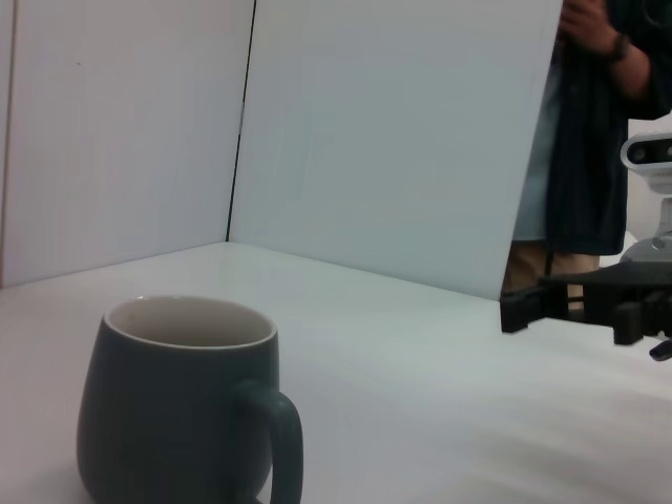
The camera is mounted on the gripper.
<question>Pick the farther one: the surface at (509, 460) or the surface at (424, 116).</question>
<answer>the surface at (424, 116)</answer>
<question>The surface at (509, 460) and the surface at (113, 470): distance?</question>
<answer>about 23.9 cm</answer>
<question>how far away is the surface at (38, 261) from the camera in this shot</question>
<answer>about 60.7 cm</answer>
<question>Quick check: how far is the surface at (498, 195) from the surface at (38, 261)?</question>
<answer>about 54.1 cm</answer>
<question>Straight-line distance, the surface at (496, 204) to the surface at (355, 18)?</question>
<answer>about 30.7 cm</answer>
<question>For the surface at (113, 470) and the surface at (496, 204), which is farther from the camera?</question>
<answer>the surface at (496, 204)</answer>
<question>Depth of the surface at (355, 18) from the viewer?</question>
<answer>about 85.1 cm</answer>
